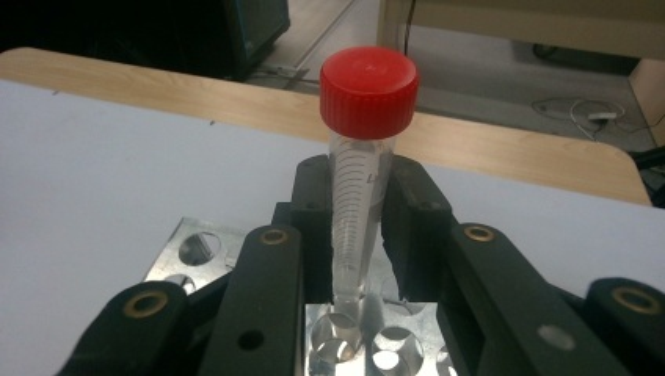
Estimate depth: the red cap near (x=367, y=74).
6.6 cm
The red cap near (x=367, y=74) width?
1.9 cm
